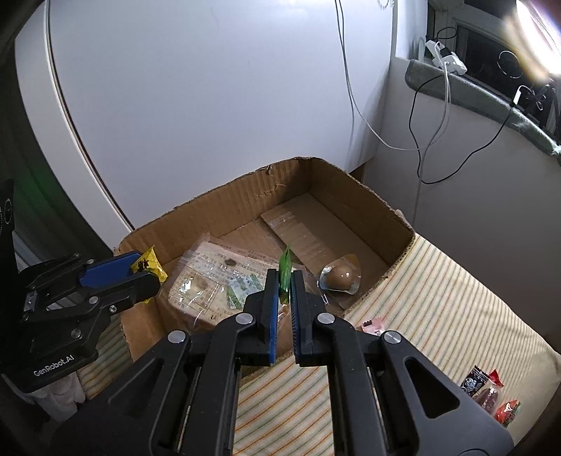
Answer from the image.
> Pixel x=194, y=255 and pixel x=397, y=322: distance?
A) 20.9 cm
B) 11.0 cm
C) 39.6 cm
A)
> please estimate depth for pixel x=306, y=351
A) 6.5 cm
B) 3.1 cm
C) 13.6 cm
A)
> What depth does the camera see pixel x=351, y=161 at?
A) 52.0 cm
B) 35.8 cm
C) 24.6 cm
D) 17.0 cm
A)
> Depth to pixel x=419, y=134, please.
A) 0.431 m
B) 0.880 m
A)
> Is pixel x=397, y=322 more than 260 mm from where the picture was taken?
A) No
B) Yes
A)
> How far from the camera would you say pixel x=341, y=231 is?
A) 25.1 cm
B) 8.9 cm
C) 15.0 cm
A)
